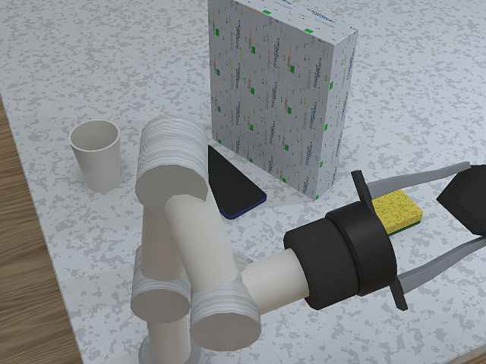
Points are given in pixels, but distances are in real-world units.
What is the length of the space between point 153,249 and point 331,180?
0.459 m

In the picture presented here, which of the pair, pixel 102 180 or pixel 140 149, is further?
pixel 102 180

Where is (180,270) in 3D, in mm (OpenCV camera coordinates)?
(-61, 86, 612)

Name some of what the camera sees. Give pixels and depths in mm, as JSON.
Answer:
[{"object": "phone", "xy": [231, 187], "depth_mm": 978}, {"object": "cup", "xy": [99, 161], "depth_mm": 925}]

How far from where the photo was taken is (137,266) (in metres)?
0.640

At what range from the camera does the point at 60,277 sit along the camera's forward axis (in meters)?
0.862

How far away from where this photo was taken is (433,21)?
1360mm

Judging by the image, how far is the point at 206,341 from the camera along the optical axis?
536mm

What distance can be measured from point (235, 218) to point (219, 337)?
414 mm

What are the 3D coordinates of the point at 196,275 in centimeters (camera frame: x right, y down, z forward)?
(-3.9, 7.8, 52.9)

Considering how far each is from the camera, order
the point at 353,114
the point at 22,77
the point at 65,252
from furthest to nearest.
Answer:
1. the point at 22,77
2. the point at 353,114
3. the point at 65,252

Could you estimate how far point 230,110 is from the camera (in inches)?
39.14

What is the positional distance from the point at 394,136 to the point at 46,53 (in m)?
0.697

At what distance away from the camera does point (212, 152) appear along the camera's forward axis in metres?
1.036

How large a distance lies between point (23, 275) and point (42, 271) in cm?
4.9

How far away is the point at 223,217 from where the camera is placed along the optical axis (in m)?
0.944

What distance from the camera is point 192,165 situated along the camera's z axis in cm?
50.2

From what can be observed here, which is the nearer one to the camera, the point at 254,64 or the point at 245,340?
the point at 245,340
